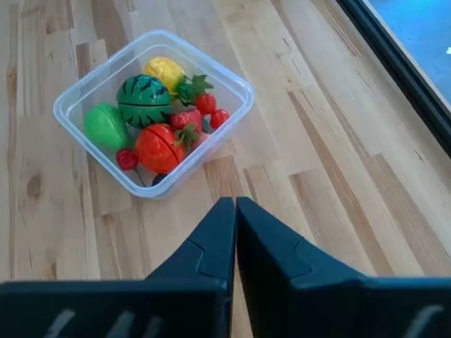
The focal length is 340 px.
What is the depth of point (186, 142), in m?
0.365
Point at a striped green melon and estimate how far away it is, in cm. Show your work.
Position in the image: (143, 96)
Endpoints: (118, 107), (168, 93)
Size in pixels = sqrt((168 - 118)^2 + (107 - 93)^2) = 52 px
Real size: about 6.0 cm
Distance from the camera = focal length * real size / size in pixels = 340 * 6.0 / 52 = 39.2 cm
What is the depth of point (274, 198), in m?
0.372
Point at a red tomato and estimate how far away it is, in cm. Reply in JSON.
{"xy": [221, 115], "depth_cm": 38.6}
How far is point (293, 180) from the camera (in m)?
0.381
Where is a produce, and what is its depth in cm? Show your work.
Position in the image: (104, 126)
Endpoints: (94, 106), (116, 150)
Size in pixels = sqrt((116 - 94)^2 + (150 - 106)^2) = 49 px
Real size: about 5.8 cm
Distance from the camera = focal length * real size / size in pixels = 340 * 5.8 / 49 = 40.2 cm
